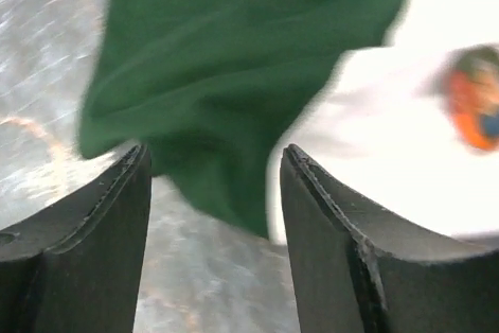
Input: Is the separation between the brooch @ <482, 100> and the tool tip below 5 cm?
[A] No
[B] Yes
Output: [A]
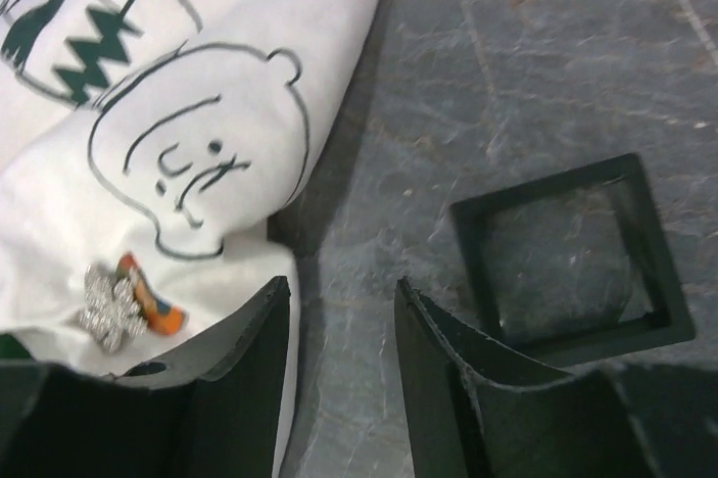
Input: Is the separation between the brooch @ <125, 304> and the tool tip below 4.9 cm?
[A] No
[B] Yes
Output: [A]
